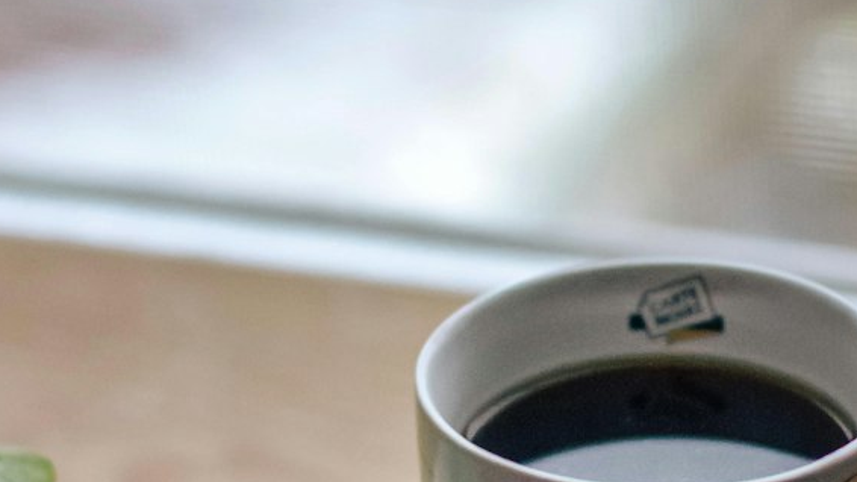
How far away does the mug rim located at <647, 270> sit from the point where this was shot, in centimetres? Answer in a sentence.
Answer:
The mug rim located at <647, 270> appears at a camera distance of 58.5 cm.
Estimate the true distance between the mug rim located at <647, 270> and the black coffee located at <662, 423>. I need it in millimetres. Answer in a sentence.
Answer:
The vector from the mug rim located at <647, 270> to the black coffee located at <662, 423> has a length of 30 mm.
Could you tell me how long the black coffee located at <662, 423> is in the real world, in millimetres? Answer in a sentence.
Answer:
Measured end to end, the black coffee located at <662, 423> is approximately 69 mm.
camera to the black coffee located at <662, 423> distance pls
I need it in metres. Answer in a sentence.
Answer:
The black coffee located at <662, 423> appears at a camera distance of 0.577 m.
